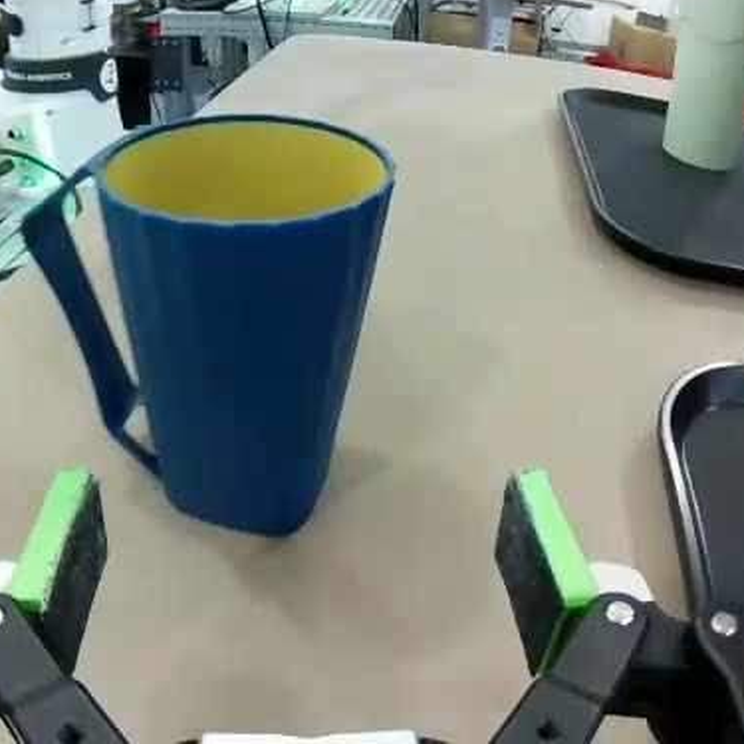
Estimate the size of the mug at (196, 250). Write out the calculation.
True size ≈ 12.3 cm
Edge pixels: (147, 469), (228, 115)
Apparent size = √((228 − 147)² + (469 − 115)²) = 363 px
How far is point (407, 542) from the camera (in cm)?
22.4
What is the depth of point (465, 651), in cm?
18.8
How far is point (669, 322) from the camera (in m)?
0.34
